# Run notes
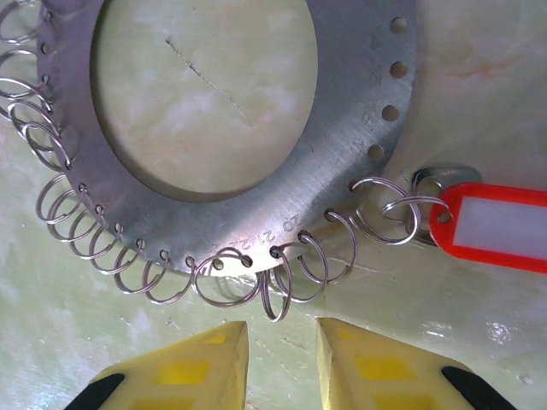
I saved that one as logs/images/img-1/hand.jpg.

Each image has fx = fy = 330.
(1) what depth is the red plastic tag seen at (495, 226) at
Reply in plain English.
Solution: Roughly 9.5 cm from the viewpoint.
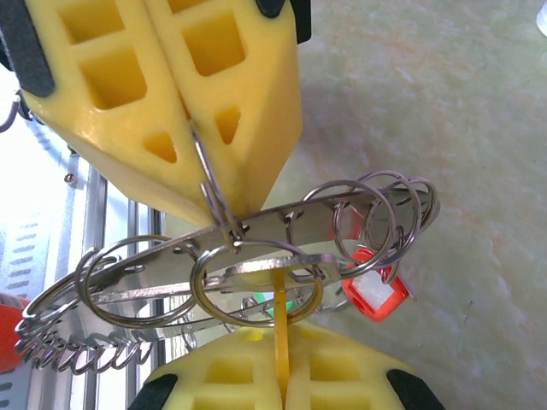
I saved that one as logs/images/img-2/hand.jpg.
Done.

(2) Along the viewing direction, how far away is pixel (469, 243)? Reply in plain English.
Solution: I'd estimate 27.0 cm.
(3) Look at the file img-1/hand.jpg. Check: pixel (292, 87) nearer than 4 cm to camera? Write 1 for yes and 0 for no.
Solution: 0
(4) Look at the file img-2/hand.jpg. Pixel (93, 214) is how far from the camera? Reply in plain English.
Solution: Roughly 30.2 cm.
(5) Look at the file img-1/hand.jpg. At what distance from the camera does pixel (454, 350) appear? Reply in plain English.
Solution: Around 10.5 cm.
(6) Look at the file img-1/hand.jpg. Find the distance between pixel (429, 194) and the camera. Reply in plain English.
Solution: Around 10.0 cm.
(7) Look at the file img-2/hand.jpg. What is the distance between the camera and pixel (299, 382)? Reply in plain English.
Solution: 6.1 cm, roughly.
